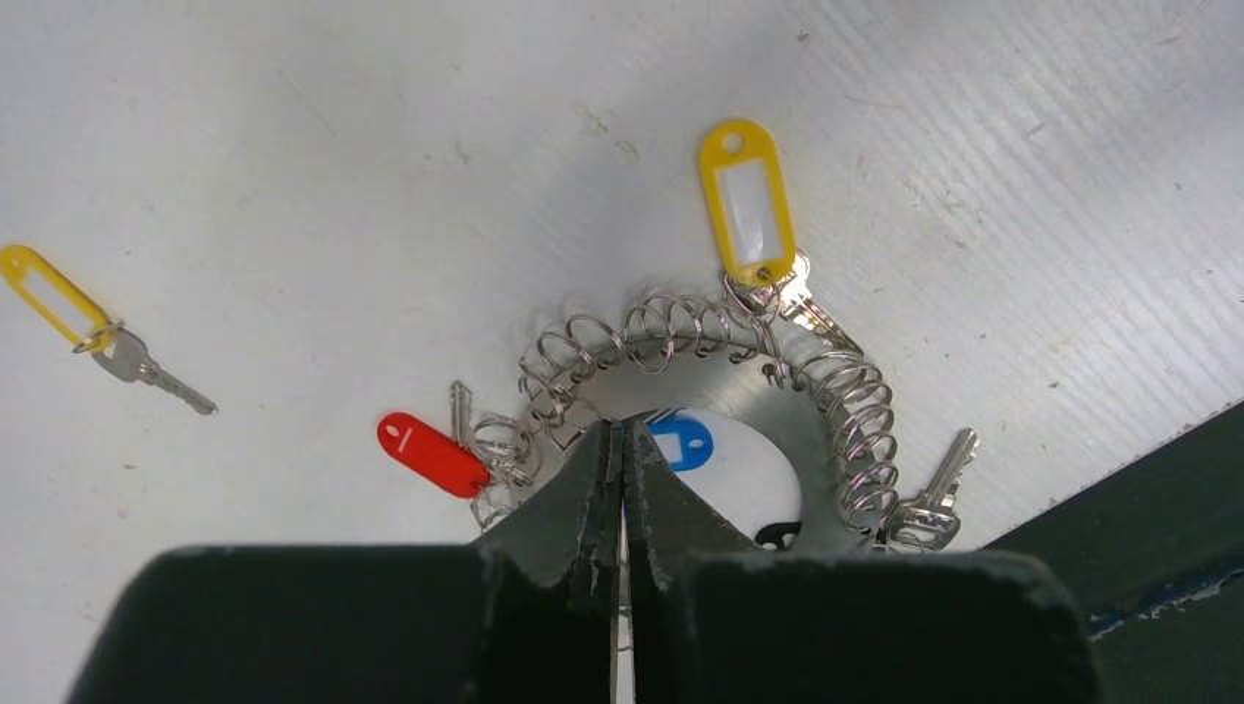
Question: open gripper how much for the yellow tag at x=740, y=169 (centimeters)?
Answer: 2 cm

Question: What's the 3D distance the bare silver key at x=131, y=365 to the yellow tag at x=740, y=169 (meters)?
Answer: 0.25 m

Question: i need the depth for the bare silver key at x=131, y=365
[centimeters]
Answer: 26 cm

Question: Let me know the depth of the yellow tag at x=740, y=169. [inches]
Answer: 7 in

